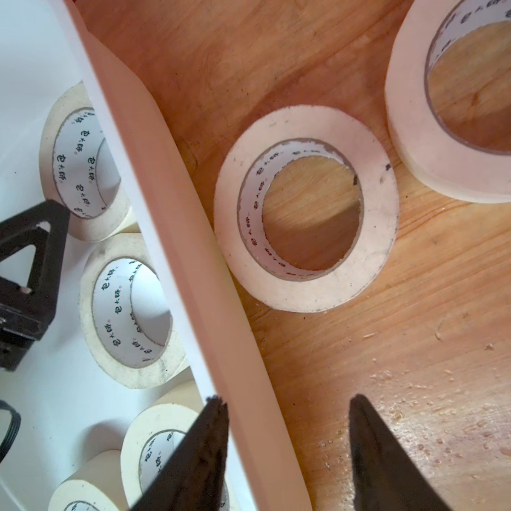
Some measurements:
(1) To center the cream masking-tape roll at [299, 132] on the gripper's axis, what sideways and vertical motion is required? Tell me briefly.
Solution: It's 0.2 in right and 2.8 in up.
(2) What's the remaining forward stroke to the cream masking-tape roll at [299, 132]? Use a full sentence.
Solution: Measured along the approach axis, the fingertips are short of the cream masking-tape roll at [299, 132] by 4.7 in.
